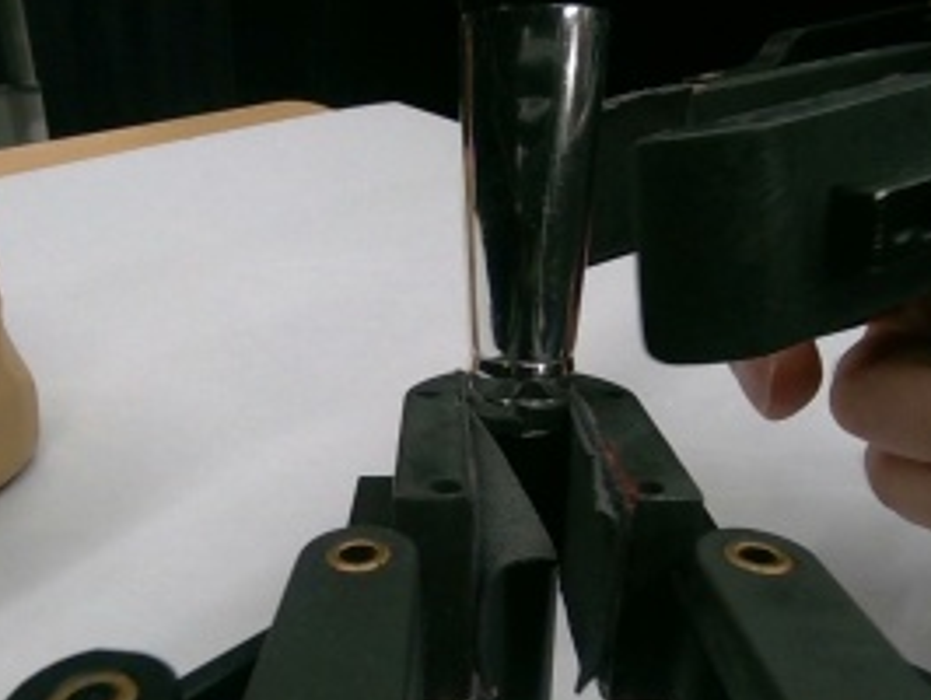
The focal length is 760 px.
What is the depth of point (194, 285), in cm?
31.3
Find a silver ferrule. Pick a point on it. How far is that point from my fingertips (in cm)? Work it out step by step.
Where the fingertips would meet: at (503, 455), depth ≈ 11.4 cm
Silver ferrule: at (533, 43), depth ≈ 8.2 cm
Forward = object depth − fingertip depth = 8.2 − 11.4 = -3.2 cm
Right of the fingertips ≈ 0.1 cm
Down from the fingertips ≈ -4.7 cm
Total distance = √(forward² + right² + down²) = √((-3.2)² + 0.1² + (-4.7)²) = 5.7 cm
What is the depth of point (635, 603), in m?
0.077
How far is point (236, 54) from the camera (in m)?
1.387
